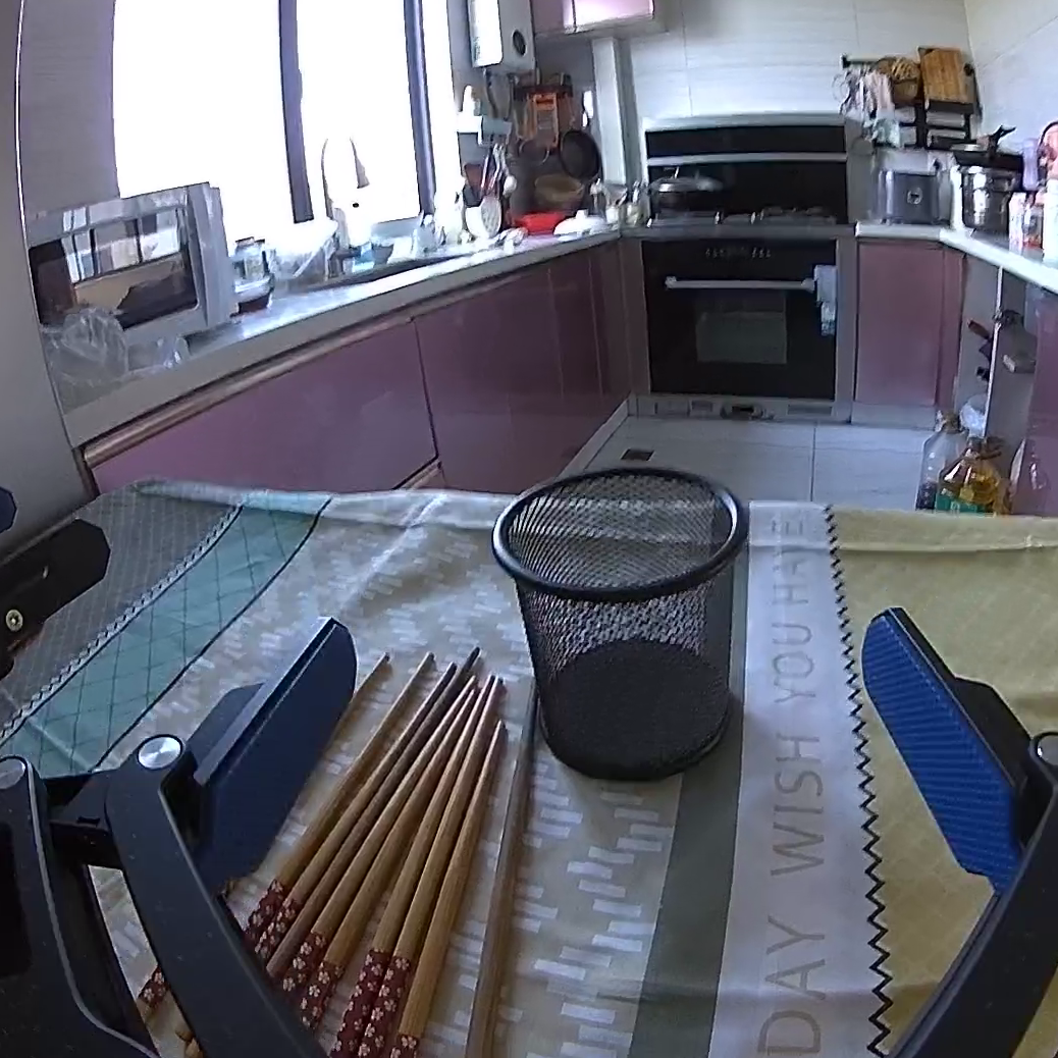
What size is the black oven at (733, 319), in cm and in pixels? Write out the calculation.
Actual size ≈ 73.8 cm
Endpoints: (647, 319), (837, 319)
Apparent size = 837 - 647 = 190 px
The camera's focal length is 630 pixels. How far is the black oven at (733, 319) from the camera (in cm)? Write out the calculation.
Distance from the camera = focal length · actual size / apparent size = 630 · 73.8 / 190 = 244.7 cm
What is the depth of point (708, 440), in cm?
232.8
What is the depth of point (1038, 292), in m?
1.121
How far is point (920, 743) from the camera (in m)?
0.082
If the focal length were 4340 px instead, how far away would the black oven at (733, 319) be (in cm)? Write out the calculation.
Distance from the camera = focal length · actual size / apparent size = 4340 · 73.8 / 190 = 1685.7 cm
